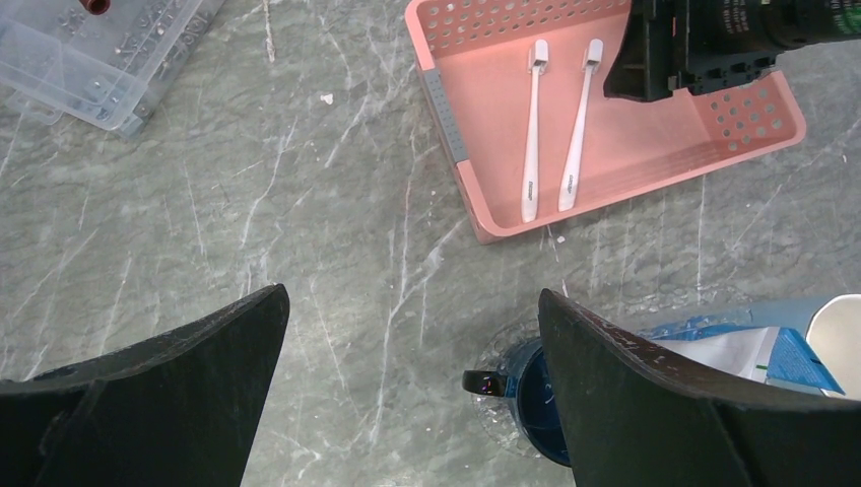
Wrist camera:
Question: In gripper-forward terms, how far away is the pink basket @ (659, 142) from the tips? Use a full sentence.
Answer: Depth-wise, along the approach, the pink basket lies in front of the fingers by 280 millimetres.

Question: Compute the depth of the dark blue mug in camera coordinates. Use a full sentence.
Answer: The distance from the camera to the dark blue mug comes out to 299 millimetres.

Question: Where does the pink basket sit laterally compared with the fingertips? Use a full sentence.
Answer: The off-center distance of the pink basket from the gripper centerline is 235 millimetres right.

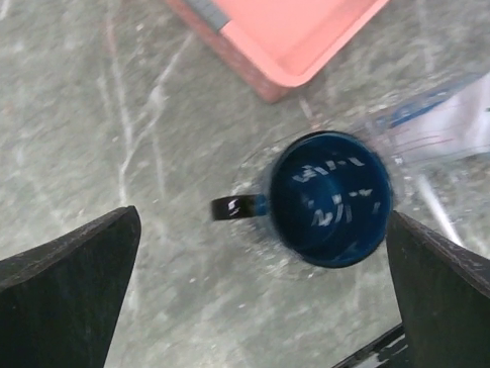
Question: In gripper-forward terms, how far away is the dark blue mug from the tips? Use a full sentence.
Answer: Depth-wise, along the approach, the dark blue mug lies in front of the fingers by 124 millimetres.

Question: Where does the dark blue mug sit laterally compared with the fingertips? Use a full sentence.
Answer: The off-center distance of the dark blue mug from the gripper centerline is 41 millimetres right.

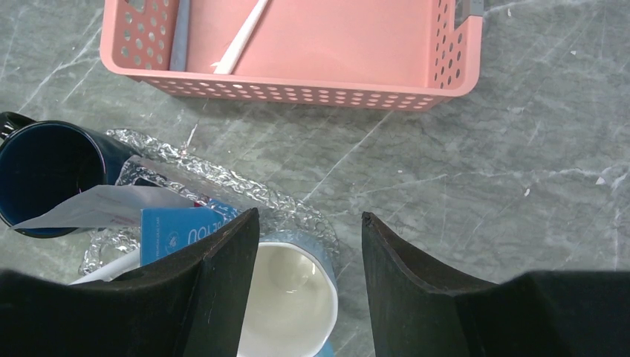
Question: In gripper-forward terms, how far away is the pink basket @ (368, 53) from the tips? Use a full sentence.
Answer: Depth-wise, along the approach, the pink basket lies in front of the fingers by 228 millimetres.

Question: Where does the pink basket sit laterally compared with the fingertips? Use a full sentence.
Answer: The off-center distance of the pink basket from the gripper centerline is 54 millimetres right.

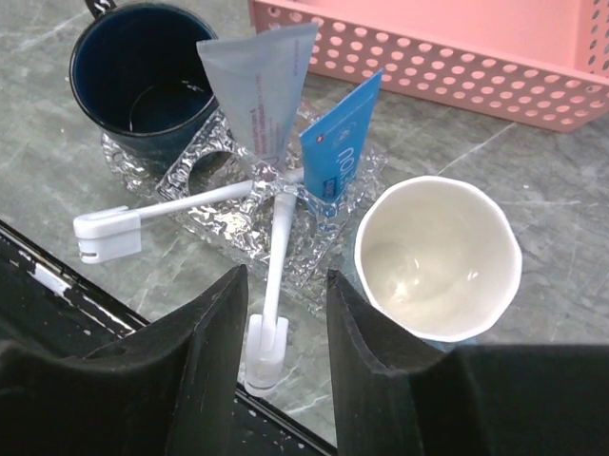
Question: In gripper-forward terms, how far away is the pink basket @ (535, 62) from the tips? Use a full sentence.
Answer: Depth-wise, along the approach, the pink basket lies in front of the fingers by 170 millimetres.

Question: Where does the pink basket sit laterally compared with the fingertips? Use a full sentence.
Answer: The off-center distance of the pink basket from the gripper centerline is 156 millimetres right.

